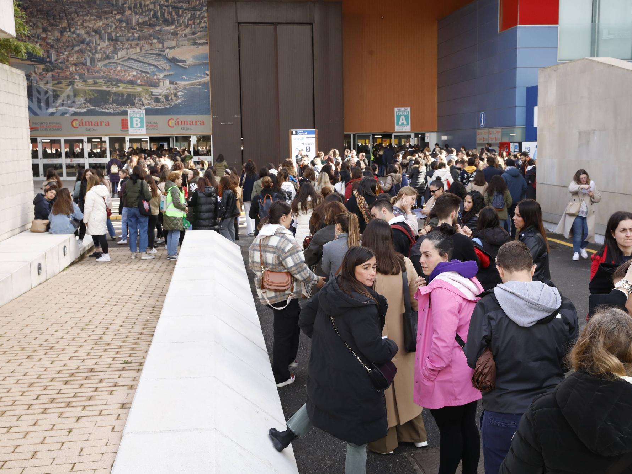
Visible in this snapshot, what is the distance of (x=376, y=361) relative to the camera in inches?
162

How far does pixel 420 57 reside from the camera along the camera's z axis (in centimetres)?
3725

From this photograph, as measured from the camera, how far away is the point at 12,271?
9.59m

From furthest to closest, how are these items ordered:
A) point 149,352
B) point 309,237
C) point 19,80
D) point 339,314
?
point 19,80 > point 309,237 > point 149,352 > point 339,314

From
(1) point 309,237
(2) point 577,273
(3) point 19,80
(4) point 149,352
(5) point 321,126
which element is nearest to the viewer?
(4) point 149,352

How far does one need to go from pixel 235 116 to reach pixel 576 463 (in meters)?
31.4

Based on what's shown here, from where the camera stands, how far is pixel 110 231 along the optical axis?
51.4 ft

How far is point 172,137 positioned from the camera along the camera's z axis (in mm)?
34718

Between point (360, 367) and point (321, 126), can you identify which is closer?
point (360, 367)

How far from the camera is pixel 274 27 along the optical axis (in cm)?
3232

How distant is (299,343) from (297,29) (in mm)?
26632

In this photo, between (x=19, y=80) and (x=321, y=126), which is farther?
(x=321, y=126)

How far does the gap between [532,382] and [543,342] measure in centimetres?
23

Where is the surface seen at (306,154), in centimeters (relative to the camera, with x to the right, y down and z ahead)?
(-35, -314, 2496)

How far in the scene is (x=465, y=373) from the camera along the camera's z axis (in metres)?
4.36

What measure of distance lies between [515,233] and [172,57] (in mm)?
24877

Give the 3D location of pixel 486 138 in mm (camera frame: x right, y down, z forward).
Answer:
(8075, -4677, 31047)

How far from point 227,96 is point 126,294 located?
24063mm

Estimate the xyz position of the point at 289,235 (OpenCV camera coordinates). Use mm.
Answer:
(-258, -14, 6399)

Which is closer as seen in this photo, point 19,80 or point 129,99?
point 19,80

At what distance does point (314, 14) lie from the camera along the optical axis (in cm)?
3222

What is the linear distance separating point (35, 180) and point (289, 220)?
1226 inches

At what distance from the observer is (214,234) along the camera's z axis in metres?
12.7
